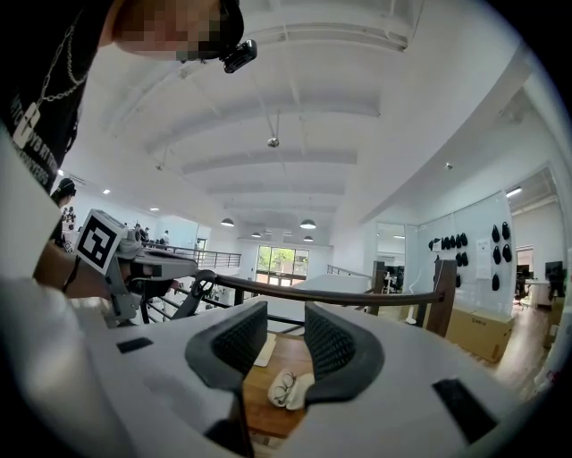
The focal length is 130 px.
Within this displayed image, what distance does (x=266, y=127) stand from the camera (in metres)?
2.352

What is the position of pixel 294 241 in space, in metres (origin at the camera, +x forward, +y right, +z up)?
(5.998, 0.396, -0.327)

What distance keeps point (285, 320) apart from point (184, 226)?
5932 millimetres

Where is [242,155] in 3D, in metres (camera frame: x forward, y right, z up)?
(3.225, -1.140, 2.089)

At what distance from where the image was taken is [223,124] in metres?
2.051

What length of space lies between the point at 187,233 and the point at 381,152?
6.589 meters

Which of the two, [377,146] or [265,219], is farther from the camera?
[265,219]

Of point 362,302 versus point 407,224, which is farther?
point 407,224

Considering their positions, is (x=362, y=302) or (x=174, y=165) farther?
(x=174, y=165)

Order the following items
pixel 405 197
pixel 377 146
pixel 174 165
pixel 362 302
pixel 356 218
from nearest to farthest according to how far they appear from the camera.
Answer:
pixel 362 302, pixel 405 197, pixel 377 146, pixel 356 218, pixel 174 165

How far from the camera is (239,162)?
339.0 cm

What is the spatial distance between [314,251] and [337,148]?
4284 mm

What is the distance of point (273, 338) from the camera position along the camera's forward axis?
61.3 centimetres

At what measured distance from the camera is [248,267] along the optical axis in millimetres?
5785

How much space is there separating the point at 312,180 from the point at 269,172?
1341 mm

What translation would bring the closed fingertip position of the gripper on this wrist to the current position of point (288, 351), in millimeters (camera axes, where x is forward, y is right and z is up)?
(449, 20, -541)

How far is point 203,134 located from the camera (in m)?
2.466

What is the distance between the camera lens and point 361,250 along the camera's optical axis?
3.129m

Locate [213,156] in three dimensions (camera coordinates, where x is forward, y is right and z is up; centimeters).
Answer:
(328.1, -205.1, 217.7)

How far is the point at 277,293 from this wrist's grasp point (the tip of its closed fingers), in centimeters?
81.2

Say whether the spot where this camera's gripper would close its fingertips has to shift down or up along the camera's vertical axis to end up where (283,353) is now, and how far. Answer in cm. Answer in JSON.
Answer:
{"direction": "down", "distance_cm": 53.6}

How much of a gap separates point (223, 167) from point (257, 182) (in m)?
1.219

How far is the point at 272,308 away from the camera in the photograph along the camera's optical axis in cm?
206.4

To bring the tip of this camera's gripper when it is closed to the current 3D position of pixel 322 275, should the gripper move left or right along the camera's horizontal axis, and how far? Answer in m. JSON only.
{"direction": "right", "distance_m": 0.628}

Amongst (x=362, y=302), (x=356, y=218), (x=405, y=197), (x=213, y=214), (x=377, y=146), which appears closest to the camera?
(x=362, y=302)

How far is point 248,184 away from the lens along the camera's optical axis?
4520 mm

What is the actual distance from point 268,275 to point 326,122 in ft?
18.569
